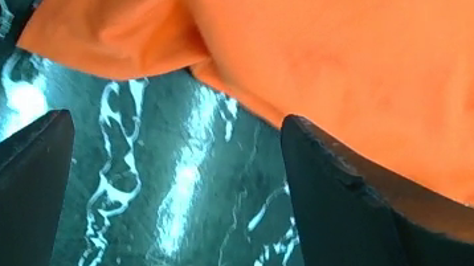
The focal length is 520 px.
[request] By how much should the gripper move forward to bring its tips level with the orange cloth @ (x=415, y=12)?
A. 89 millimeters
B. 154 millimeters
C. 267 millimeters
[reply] B
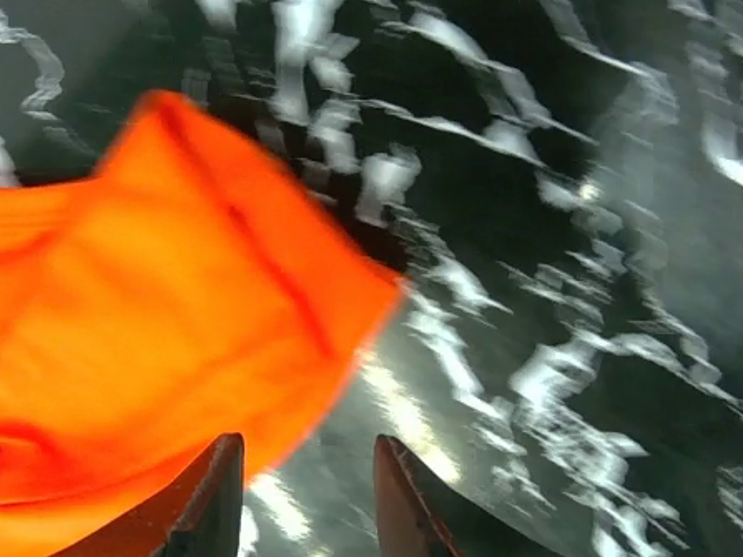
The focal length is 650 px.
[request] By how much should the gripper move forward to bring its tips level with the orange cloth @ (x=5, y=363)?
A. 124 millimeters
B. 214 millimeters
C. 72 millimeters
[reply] C
